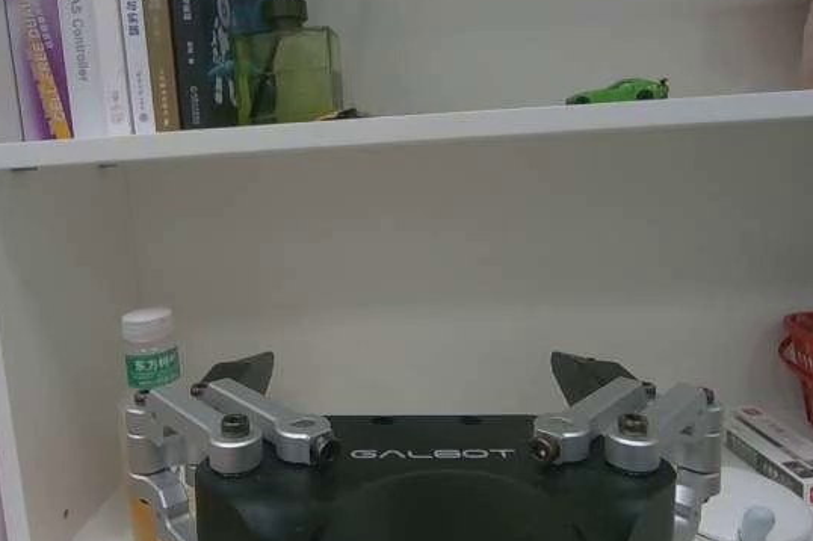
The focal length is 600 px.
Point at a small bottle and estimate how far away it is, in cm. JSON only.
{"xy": [287, 64], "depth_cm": 52.8}
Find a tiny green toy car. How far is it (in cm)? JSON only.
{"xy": [633, 89], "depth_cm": 48.7}
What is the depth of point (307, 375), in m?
0.693
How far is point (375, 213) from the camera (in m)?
0.667
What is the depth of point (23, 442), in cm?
46.5
